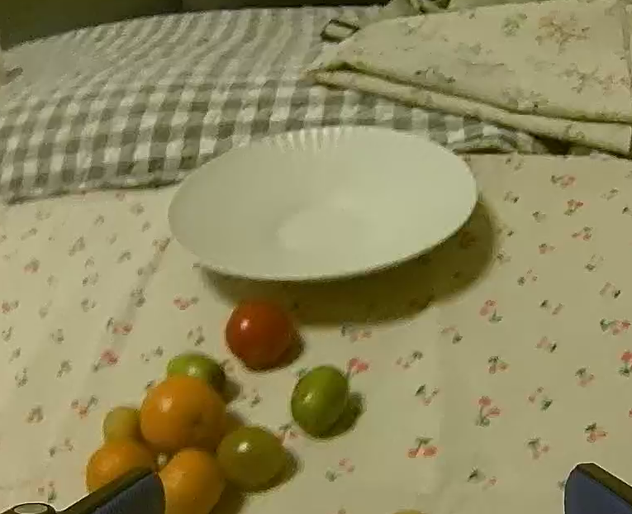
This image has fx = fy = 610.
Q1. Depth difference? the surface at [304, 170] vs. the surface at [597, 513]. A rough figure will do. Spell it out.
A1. thirty-nine centimetres

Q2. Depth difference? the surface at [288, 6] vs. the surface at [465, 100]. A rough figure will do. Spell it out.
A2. forty-two centimetres

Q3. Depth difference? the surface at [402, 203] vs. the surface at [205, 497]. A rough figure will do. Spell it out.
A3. nineteen centimetres

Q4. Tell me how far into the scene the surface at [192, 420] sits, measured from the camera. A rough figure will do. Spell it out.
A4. twenty-eight centimetres

